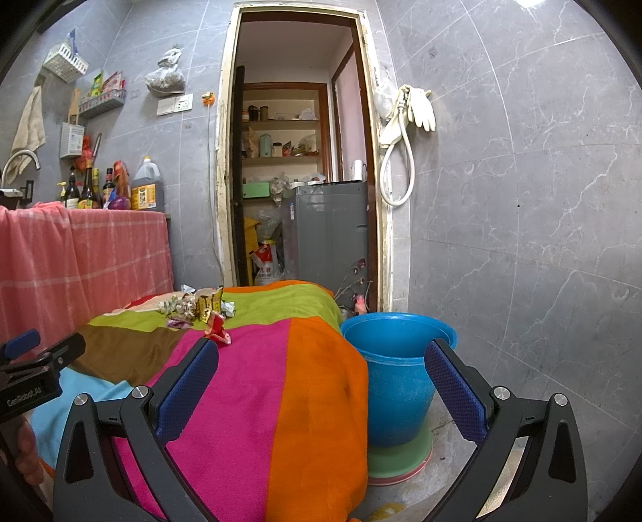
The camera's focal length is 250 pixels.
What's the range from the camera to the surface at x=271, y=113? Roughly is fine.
2.1m
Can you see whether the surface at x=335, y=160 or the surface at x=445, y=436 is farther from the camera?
the surface at x=335, y=160
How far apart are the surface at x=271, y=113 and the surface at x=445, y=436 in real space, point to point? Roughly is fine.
2.7m
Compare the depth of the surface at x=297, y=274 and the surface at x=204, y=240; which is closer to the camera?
the surface at x=204, y=240
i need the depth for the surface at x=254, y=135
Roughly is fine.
2.0m
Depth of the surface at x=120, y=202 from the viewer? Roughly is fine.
0.6m
